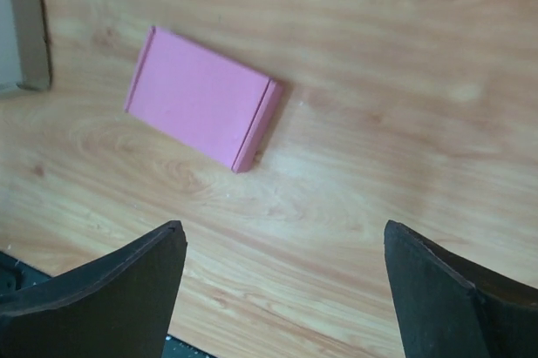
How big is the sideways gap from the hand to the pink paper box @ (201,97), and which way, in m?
I'd say 0.064 m to the left.
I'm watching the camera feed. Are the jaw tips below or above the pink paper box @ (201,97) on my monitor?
In the picture, the jaw tips are below the pink paper box @ (201,97).
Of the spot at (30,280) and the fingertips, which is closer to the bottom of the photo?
The spot at (30,280) is closer to the bottom edge than the fingertips.
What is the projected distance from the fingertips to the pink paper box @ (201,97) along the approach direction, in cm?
Approximately 17.9 cm.
